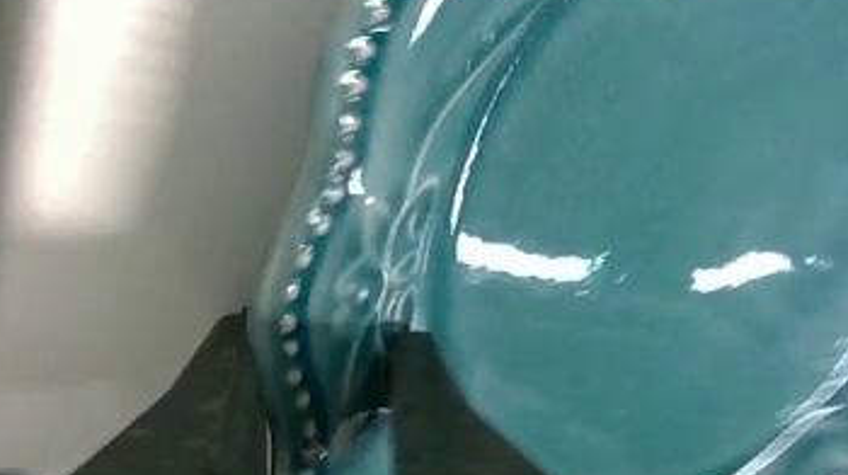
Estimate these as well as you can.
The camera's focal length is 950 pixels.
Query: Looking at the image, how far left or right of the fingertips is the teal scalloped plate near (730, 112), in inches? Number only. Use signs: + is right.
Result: 2.5
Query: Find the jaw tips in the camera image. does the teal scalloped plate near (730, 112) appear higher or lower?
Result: higher
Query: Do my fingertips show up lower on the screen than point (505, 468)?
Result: no
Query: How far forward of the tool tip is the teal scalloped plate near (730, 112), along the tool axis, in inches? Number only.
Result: 1.5
